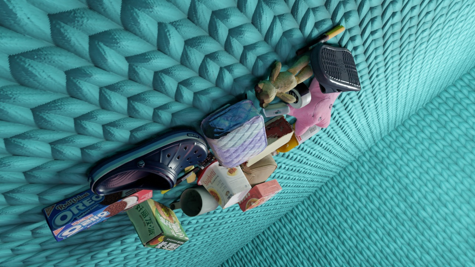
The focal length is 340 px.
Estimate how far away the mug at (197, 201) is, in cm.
105.3
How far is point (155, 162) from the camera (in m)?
0.636
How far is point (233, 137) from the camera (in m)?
0.766
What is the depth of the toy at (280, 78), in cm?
75.1
